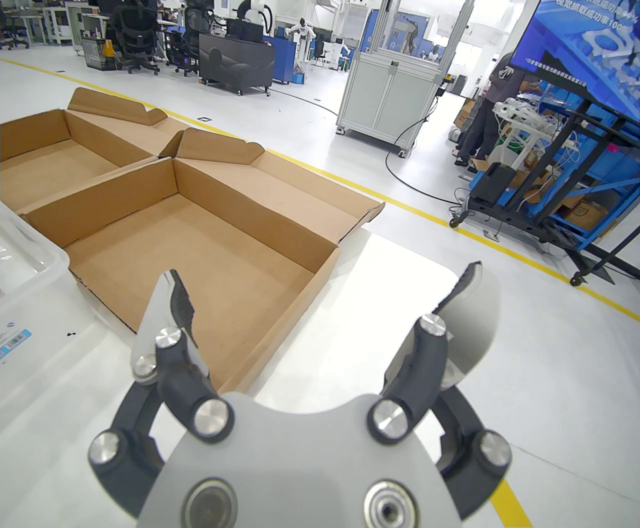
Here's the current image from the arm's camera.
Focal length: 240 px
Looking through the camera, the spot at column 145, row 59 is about 334.2 cm away.
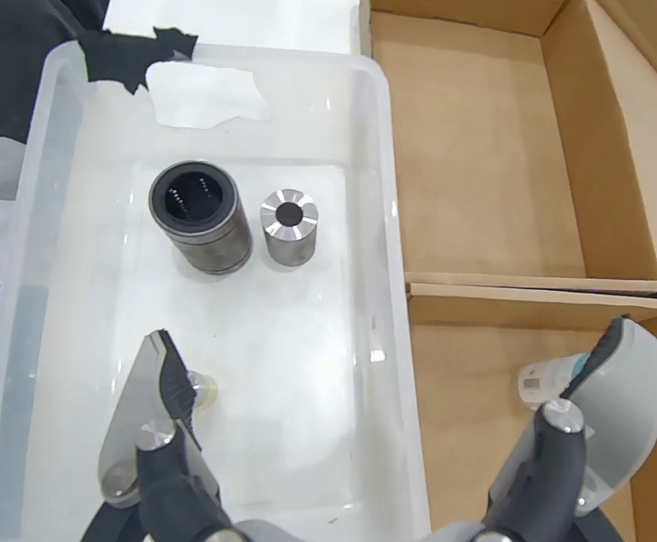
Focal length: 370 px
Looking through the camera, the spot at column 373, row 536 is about 23.2 cm away.
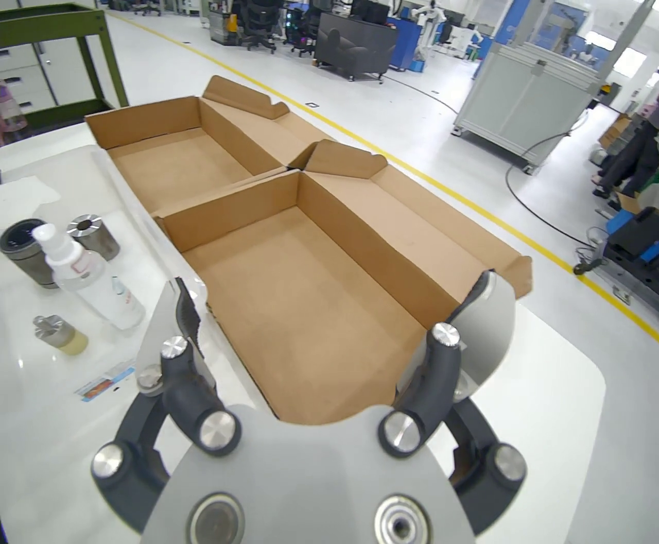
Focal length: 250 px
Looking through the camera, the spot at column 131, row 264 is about 32.5 cm away.
